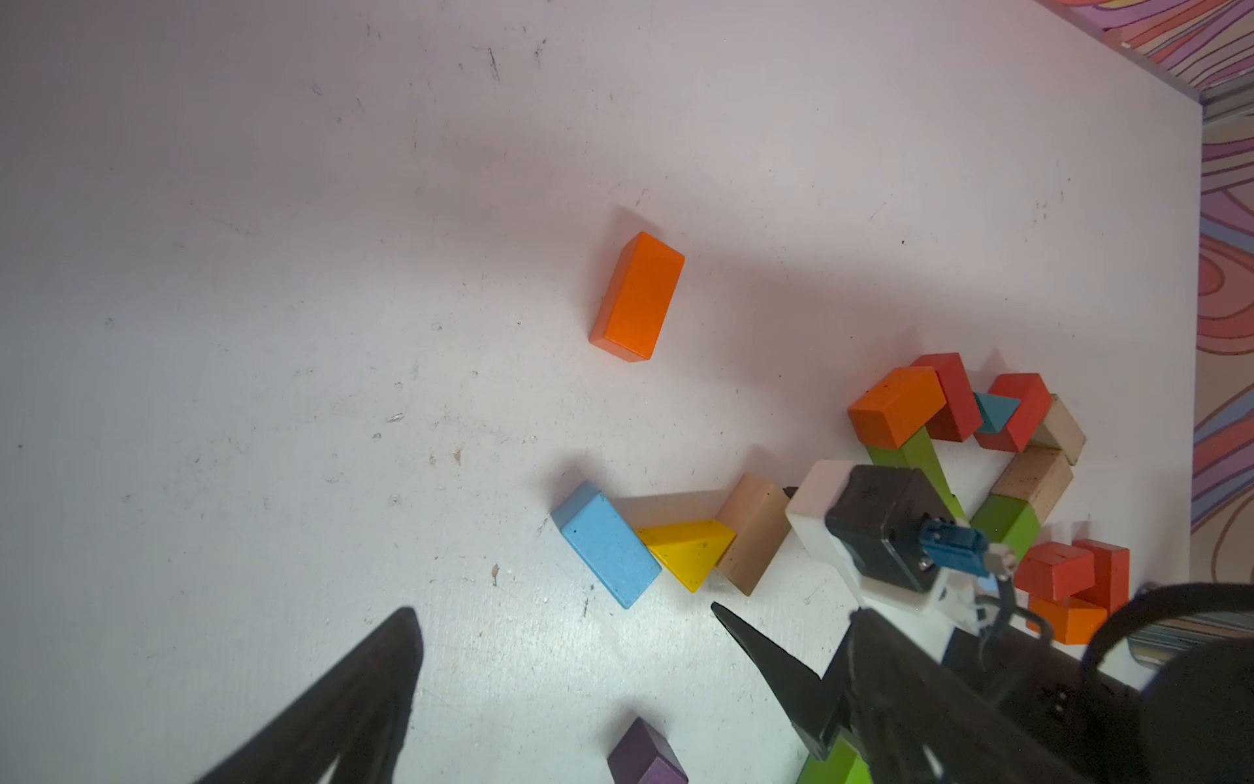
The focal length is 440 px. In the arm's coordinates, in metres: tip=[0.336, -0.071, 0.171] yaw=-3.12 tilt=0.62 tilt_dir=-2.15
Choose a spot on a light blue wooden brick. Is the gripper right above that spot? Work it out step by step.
Light blue wooden brick: at (590, 521)
Spot straight below the gripper: (522, 492)
Error right in the picture: about 0.030 m
Error up in the picture: about -0.011 m
Picture right, in the arm's axes = (cos(yaw), sin(yaw)) = (cos(-3.12), sin(-3.12)) = (-1.000, -0.022)
Picture up, in the arm's axes = (-sin(yaw), cos(yaw)) = (0.022, -1.000)
Move = error right * picture right + error up * picture up = 0.030 * (-1.000, -0.022) + (-0.011) * (0.022, -1.000) = (-0.030, 0.010) m
Target = tip + move = (0.336, -0.071) + (-0.030, 0.010) = (0.306, -0.061) m
Distance to move = sqrt((-0.030)^2 + 0.010^2) = 0.032 m
Lined up (within 0.02 m)? 0.032 >= 0.02, so no
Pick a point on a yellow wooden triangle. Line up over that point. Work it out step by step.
Yellow wooden triangle: at (690, 545)
Spot straight below the gripper: (522, 492)
Error right in the picture: about 0.087 m
Error up in the picture: about -0.029 m
Picture right, in the arm's axes = (cos(yaw), sin(yaw)) = (cos(-3.12), sin(-3.12)) = (-1.000, -0.022)
Picture up, in the arm's axes = (-sin(yaw), cos(yaw)) = (0.022, -1.000)
Move = error right * picture right + error up * picture up = 0.087 * (-1.000, -0.022) + (-0.029) * (0.022, -1.000) = (-0.088, 0.027) m
Target = tip + move = (0.336, -0.071) + (-0.088, 0.027) = (0.248, -0.044) m
Distance to move = sqrt((-0.088)^2 + 0.027^2) = 0.092 m
Lined up before moving (within 0.02 m)? 0.092 >= 0.02, so no
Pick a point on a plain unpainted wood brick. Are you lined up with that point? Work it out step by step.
Plain unpainted wood brick: at (1034, 480)
Spot straight below the gripper: (522, 492)
Error right in the picture: about 0.416 m
Error up in the picture: about -0.018 m, ignoring height (the point only appears above the landing spot because of the viewpoint)
Picture right, in the arm's axes = (cos(yaw), sin(yaw)) = (cos(-3.12), sin(-3.12)) = (-1.000, -0.022)
Picture up, in the arm's axes = (-sin(yaw), cos(yaw)) = (0.022, -1.000)
Move = error right * picture right + error up * picture up = 0.416 * (-1.000, -0.022) + (-0.018) * (0.022, -1.000) = (-0.416, 0.009) m
Target = tip + move = (0.336, -0.071) + (-0.416, 0.009) = (-0.080, -0.062) m
Distance to move = sqrt((-0.416)^2 + 0.009^2) = 0.416 m
Lined up (within 0.02 m)? 0.416 >= 0.02, so no
